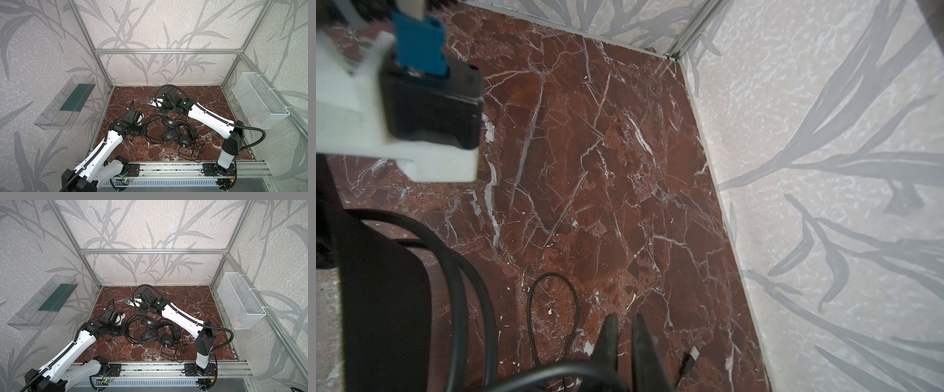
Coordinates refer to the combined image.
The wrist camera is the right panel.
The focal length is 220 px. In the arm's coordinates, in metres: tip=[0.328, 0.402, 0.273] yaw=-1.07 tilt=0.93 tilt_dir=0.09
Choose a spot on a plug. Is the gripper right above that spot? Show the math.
Plug: at (690, 356)
Going straight down, the gripper lands at: (531, 297)
Error right in the picture ≈ 0.273 m
Error up in the picture ≈ -0.097 m
Picture right, in the arm's axes = (cos(yaw), sin(yaw)) = (cos(-1.07), sin(-1.07)) = (0.480, -0.877)
Picture up, in the arm's axes = (-sin(yaw), cos(yaw)) = (0.877, 0.480)
Move = error right × picture right + error up × picture up = 0.273 × (0.480, -0.877) + (-0.097) × (0.877, 0.480) = (0.046, -0.286) m
Target = tip + move = (0.328, 0.402) + (0.046, -0.286) = (0.374, 0.116) m
Length of the move = √(0.046² + (-0.286)²) = 0.290 m
Lined up (within 0.02 m)? 0.290 ≥ 0.02, so no
